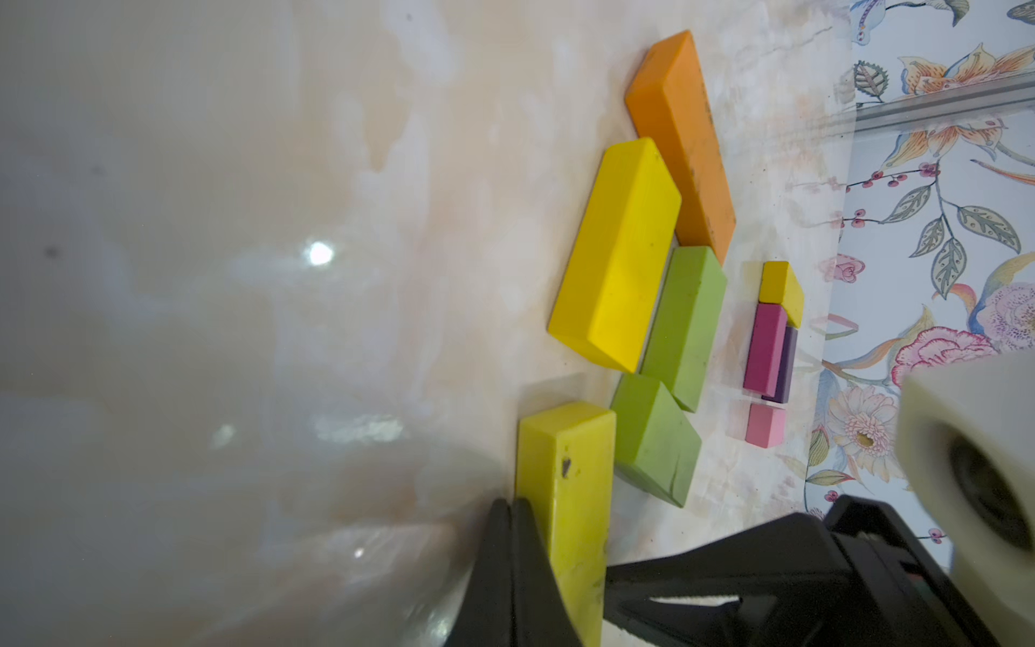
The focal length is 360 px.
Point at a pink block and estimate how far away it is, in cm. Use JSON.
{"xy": [764, 426], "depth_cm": 27.4}
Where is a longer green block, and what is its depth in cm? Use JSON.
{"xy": [685, 325], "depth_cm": 14.1}
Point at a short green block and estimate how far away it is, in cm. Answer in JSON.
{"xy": [656, 436], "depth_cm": 12.7}
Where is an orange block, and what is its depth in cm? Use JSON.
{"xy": [681, 139], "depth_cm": 12.0}
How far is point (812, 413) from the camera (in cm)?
56.0
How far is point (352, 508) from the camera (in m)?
0.068
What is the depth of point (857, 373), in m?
0.627
